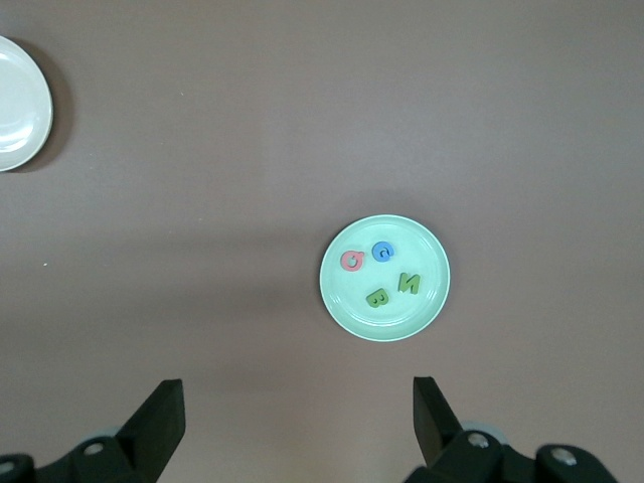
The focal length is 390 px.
Prompt: The mint plate at x=403, y=324 and the spot at pixel x=254, y=121: distance in inches?
Response: 15.3 inches

Prompt: Let me know the depth of the spot at pixel x=7, y=347. Report lengths in inches.
Response: 25.4 inches

Prompt: What depth would a depth sensor at the camera report for the spot at pixel x=110, y=138 in inches?
Response: 23.4 inches

